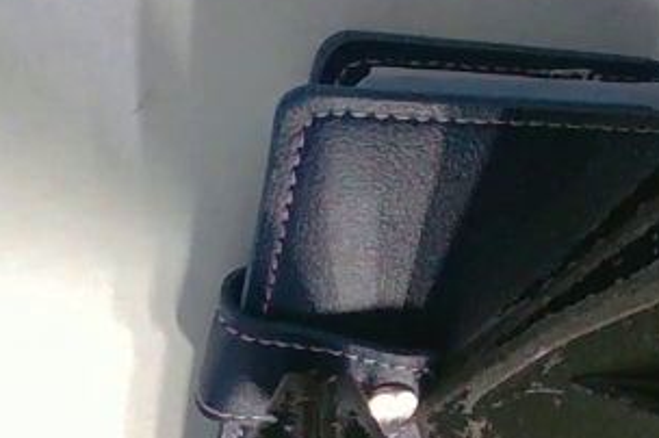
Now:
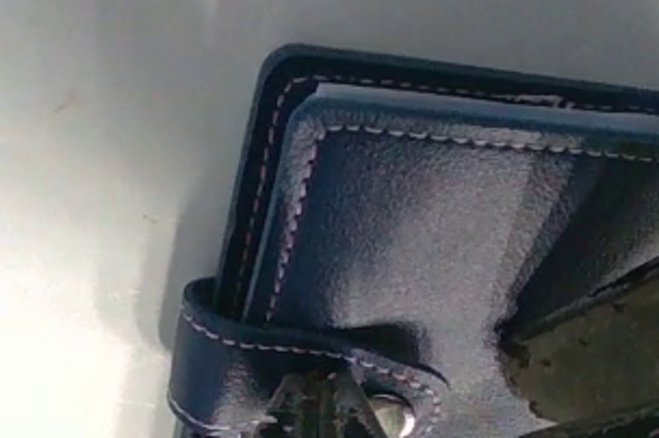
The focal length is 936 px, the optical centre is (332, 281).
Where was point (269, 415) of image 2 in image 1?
on the gripper
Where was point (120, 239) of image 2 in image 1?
[193, 233]
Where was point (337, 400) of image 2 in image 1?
on the gripper
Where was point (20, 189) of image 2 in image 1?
[100, 190]
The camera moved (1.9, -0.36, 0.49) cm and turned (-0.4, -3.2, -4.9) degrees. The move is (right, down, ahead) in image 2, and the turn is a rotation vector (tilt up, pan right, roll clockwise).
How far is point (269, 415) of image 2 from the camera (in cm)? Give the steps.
Match in image 1: it moves with the camera, so can't triangulate
Estimated depth ≈ 12.7 cm
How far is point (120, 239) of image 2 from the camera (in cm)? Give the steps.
Match in image 1: (193, 233)
Lens distortion: small
With the camera's turn undone = (193, 233) rotated by (0.4, 3.2, 4.9) degrees = (251, 217)
Disparity in x = 251 − 120 = 131 px
Pixels from centre = 251 − 332 = -81 px
Depth = (focal length × move right − pixels from centre × move ahead) / disparity = (936 × 1.9 − (-81) × 0.49) / 131 = (1778.4 − (-39.69)) / 131 = 1818.09 / 131 = 13.9 cm
